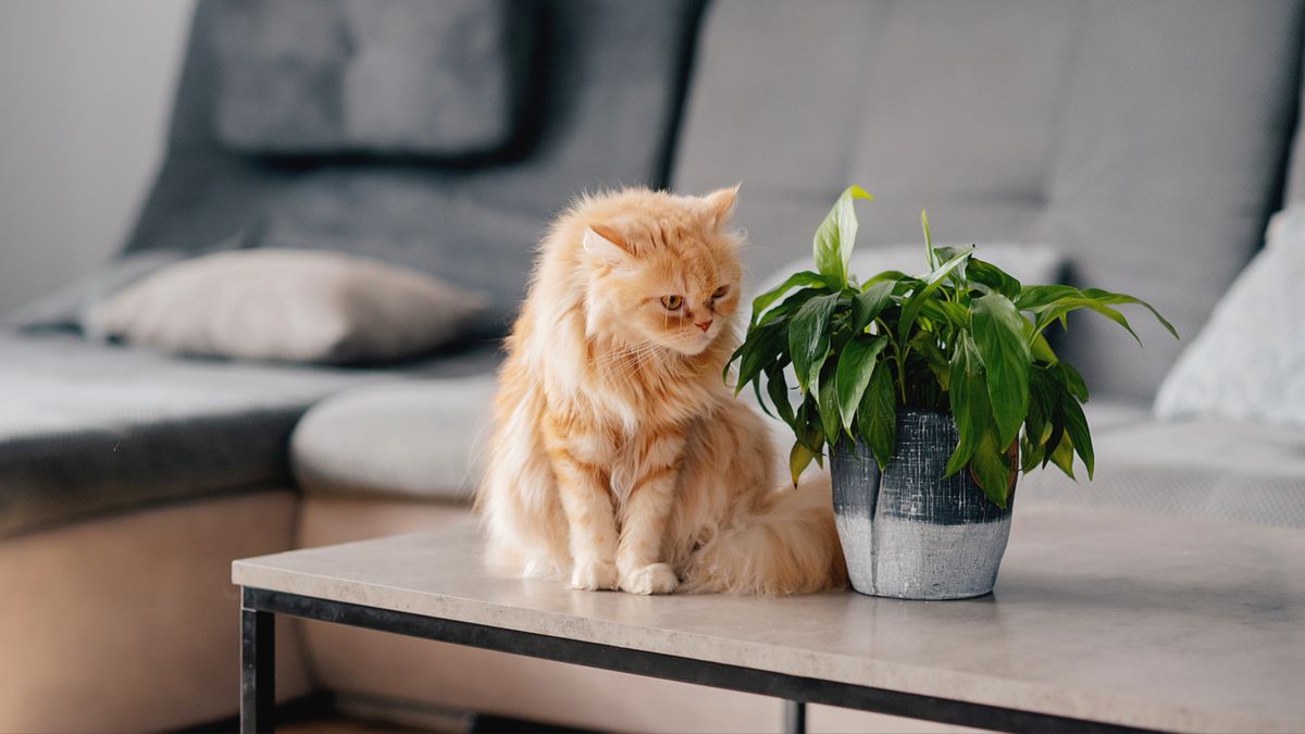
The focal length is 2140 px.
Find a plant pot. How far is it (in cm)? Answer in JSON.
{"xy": [916, 517], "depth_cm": 156.9}
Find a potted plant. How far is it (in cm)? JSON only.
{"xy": [922, 402], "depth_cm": 158.6}
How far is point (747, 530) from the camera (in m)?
1.647
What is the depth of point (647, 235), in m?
1.614
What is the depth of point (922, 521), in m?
1.568
